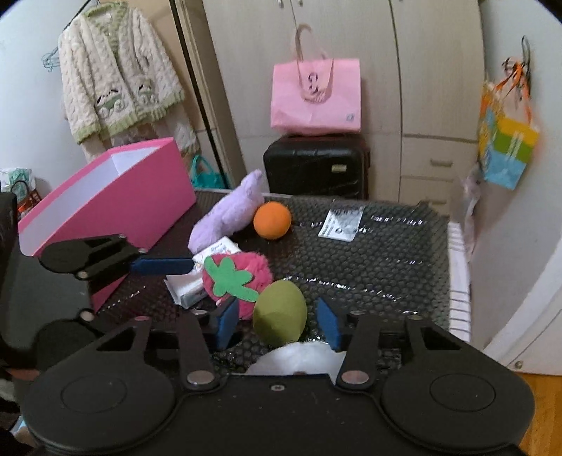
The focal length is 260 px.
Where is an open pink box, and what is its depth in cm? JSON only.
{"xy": [108, 196], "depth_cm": 25.4}
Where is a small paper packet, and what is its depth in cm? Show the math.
Location: (340, 224)
Endpoints: (325, 219), (358, 225)
Apparent size = √((358 - 325)² + (225 - 219)²) = 34 px
Physical size ≈ 3.8 cm
Depth = focal length · physical size / apparent size = 260 · 3.8 / 34 = 29.1 cm
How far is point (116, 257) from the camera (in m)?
0.173
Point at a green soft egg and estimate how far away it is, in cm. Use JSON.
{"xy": [280, 312], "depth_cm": 17.4}
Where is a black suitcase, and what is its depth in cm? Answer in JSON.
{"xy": [315, 168], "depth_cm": 84.0}
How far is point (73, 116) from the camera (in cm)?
70.4
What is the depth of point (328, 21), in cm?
65.3
